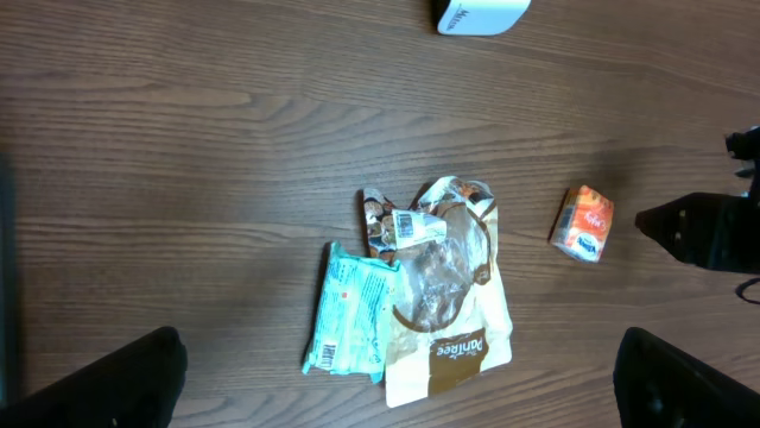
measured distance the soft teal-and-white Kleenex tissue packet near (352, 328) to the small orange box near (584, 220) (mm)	285
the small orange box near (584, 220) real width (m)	0.058
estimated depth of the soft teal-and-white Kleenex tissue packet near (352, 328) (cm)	36.3
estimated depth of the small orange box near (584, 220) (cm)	43.3
